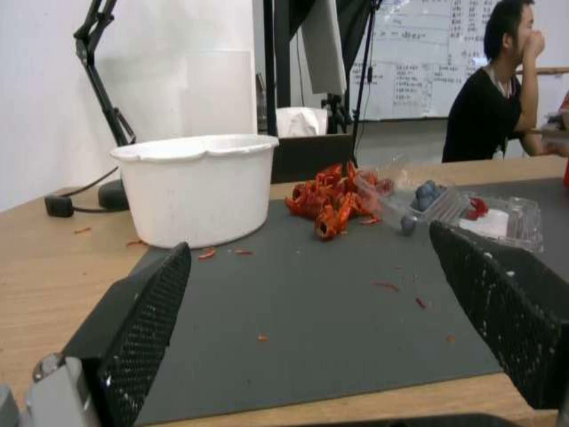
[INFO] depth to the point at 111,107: 581mm
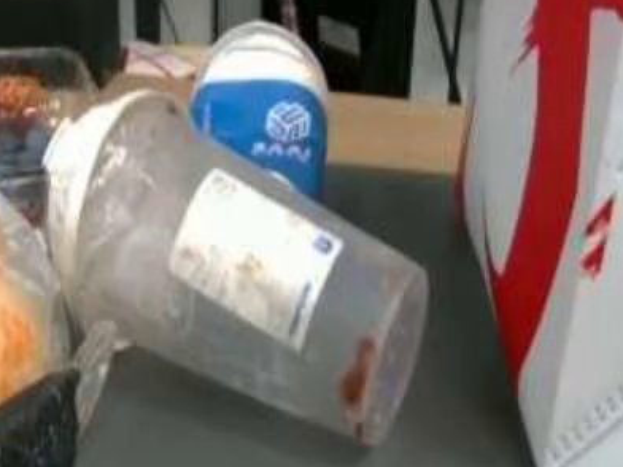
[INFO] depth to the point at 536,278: 308mm
